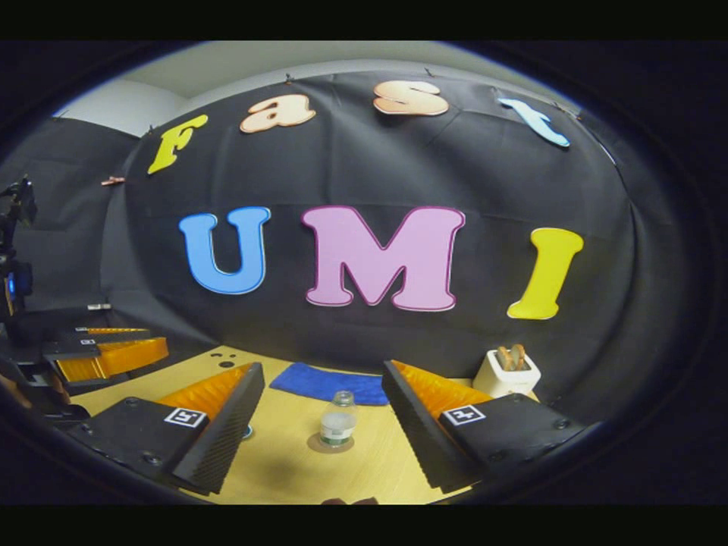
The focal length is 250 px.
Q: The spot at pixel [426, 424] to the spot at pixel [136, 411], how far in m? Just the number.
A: 0.114
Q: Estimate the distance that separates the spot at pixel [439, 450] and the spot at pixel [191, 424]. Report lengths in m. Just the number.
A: 0.087
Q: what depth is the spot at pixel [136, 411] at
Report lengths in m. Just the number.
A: 0.048
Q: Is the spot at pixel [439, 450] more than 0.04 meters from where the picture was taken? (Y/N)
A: Y.
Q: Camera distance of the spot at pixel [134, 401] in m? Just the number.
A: 0.053
